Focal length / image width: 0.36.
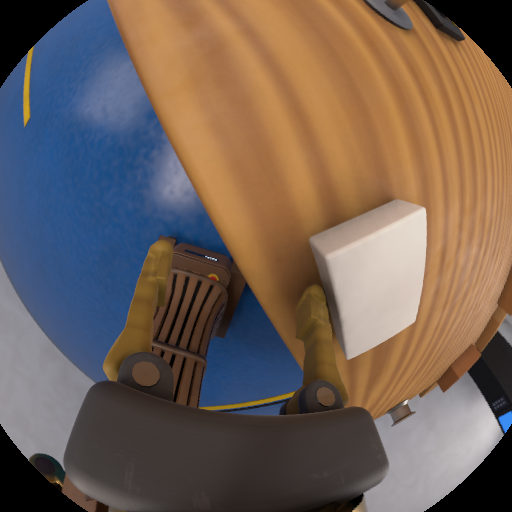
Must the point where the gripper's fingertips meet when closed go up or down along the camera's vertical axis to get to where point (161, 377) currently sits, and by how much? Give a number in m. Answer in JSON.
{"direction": "down", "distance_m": 0.020}

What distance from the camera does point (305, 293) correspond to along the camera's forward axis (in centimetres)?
13.4

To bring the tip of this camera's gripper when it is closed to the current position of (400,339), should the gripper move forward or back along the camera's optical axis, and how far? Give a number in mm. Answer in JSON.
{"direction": "forward", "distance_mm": 73}

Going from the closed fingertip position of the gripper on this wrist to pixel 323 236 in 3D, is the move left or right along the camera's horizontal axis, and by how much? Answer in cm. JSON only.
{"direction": "right", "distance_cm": 5.9}

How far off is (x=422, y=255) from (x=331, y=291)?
0.084 metres

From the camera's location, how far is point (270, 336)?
47.86 inches

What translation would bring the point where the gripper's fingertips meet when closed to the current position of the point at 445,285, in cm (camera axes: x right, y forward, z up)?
(29.8, 3.6, -2.7)

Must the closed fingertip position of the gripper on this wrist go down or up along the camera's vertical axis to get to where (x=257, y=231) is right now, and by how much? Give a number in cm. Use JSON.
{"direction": "up", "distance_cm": 3.4}

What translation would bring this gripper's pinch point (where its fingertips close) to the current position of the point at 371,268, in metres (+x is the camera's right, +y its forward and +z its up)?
(0.088, -0.030, 0.009)

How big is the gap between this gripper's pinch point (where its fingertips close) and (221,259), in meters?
0.693

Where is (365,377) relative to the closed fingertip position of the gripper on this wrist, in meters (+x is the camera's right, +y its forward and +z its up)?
(0.217, 0.116, -0.210)

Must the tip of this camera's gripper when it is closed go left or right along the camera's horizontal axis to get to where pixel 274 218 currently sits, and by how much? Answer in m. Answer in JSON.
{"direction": "right", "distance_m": 0.025}

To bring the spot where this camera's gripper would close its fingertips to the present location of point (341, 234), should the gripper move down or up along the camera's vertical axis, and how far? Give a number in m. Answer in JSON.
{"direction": "up", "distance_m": 0.032}

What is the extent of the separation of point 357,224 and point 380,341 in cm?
12.5

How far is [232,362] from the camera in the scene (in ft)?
4.408

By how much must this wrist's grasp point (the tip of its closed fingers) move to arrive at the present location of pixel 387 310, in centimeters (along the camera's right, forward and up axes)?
(12.3, -1.1, -2.8)

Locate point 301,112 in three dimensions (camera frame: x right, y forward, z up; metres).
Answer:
(0.030, 0.093, 0.094)

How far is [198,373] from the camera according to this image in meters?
0.466

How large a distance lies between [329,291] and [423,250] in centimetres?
8.5

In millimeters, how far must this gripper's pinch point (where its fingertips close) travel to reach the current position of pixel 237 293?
774
